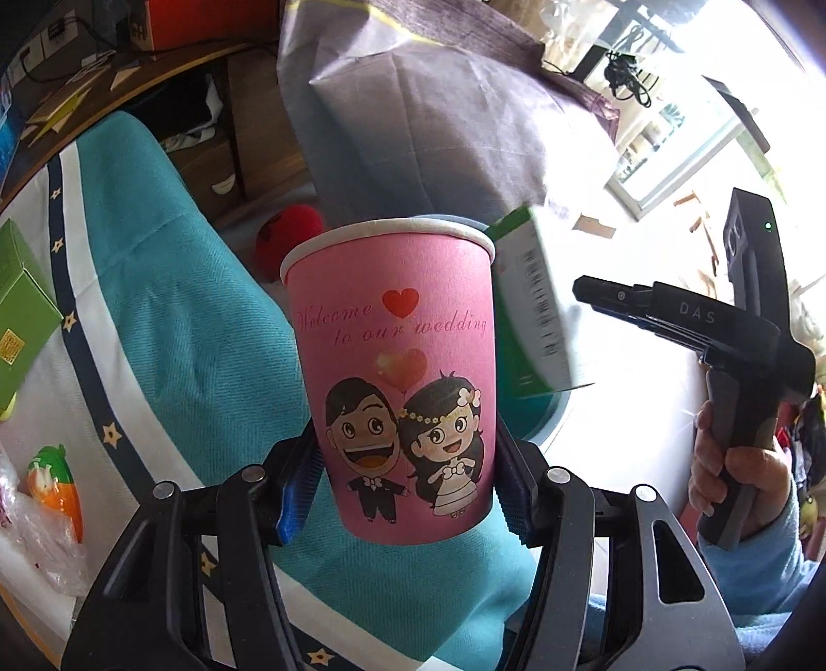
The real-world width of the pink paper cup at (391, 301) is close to 55mm.
